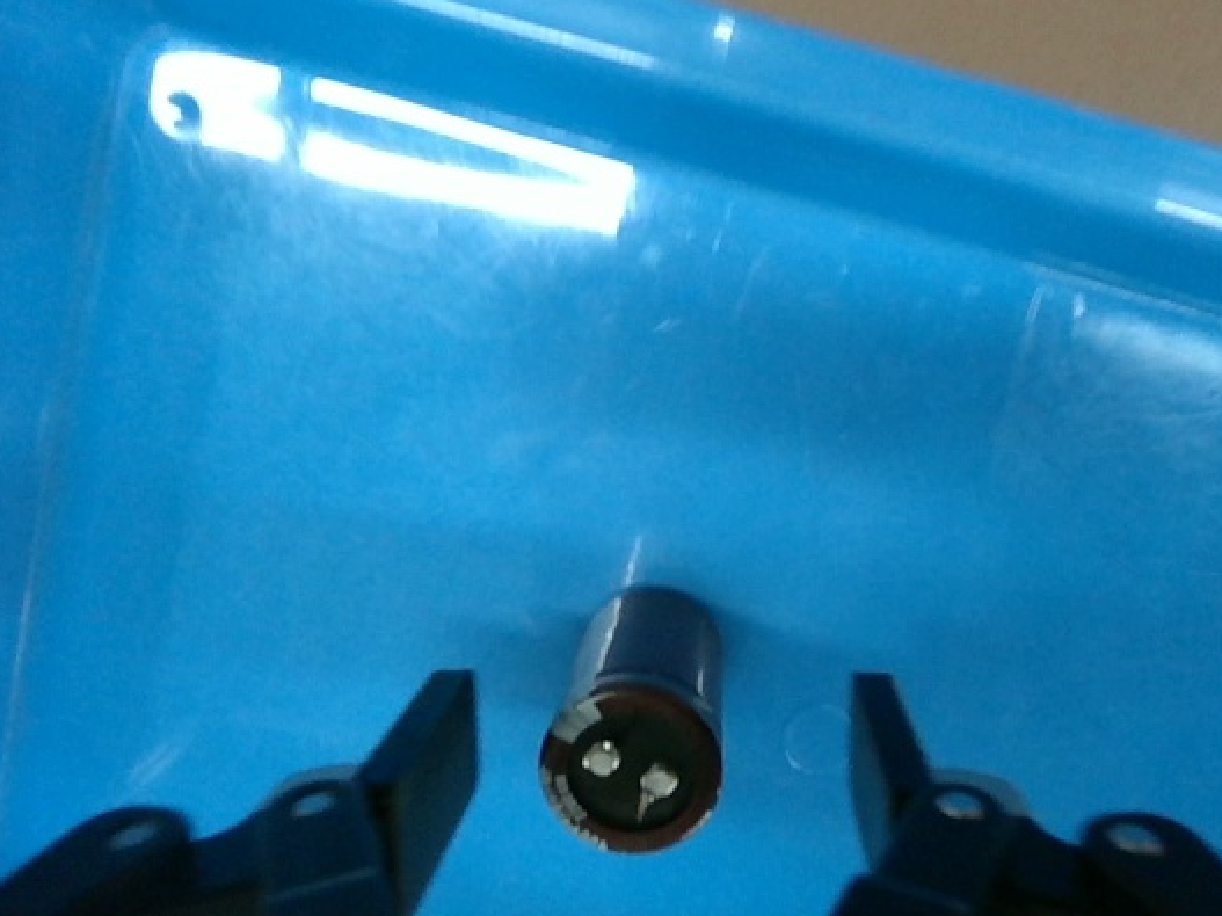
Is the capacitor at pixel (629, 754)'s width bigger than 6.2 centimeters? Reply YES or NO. NO
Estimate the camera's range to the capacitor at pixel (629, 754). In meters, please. 0.148 meters
